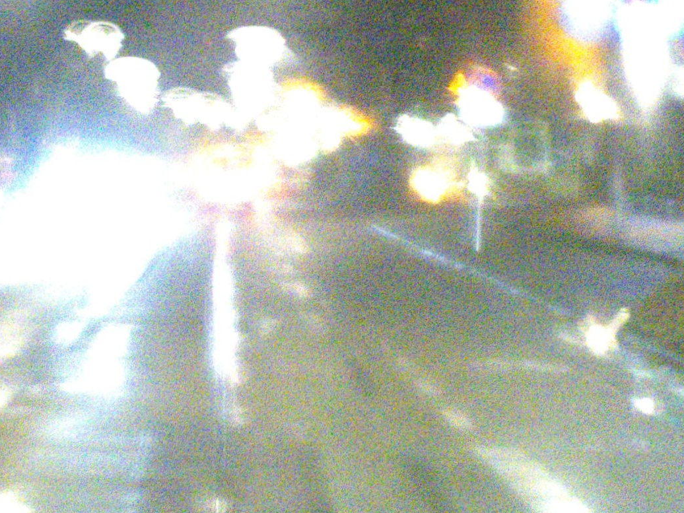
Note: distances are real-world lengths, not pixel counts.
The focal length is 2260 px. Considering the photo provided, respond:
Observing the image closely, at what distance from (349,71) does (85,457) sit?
2795cm

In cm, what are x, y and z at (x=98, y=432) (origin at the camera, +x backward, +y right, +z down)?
(-1388, -150, 107)

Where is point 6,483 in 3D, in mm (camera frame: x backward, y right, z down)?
(-11415, -1695, 1142)

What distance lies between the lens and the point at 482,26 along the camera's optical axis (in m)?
40.2

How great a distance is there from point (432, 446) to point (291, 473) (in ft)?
4.16

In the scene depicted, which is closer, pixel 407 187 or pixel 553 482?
pixel 553 482

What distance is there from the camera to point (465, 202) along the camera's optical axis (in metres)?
40.4

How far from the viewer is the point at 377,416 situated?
1482 cm

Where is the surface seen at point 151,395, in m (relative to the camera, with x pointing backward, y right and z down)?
(-15.49, -1.31, 0.95)

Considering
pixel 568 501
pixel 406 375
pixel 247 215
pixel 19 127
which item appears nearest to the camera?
pixel 568 501

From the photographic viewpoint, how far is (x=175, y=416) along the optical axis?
14667 mm

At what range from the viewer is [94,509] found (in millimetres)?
10723

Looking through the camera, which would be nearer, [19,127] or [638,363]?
[638,363]

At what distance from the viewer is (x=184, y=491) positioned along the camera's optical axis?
11.0 metres

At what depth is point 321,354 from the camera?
65.7 feet

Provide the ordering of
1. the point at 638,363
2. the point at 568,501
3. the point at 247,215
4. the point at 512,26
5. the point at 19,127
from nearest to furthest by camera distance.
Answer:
1. the point at 568,501
2. the point at 638,363
3. the point at 512,26
4. the point at 19,127
5. the point at 247,215

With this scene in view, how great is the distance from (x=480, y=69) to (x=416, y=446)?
27.5 m

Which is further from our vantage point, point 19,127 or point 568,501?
point 19,127

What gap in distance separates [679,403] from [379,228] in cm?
2381

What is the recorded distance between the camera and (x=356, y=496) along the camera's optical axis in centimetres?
1112

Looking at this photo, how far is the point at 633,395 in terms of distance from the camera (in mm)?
17000

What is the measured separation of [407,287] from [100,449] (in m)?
27.5

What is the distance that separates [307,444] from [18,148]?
59.8m
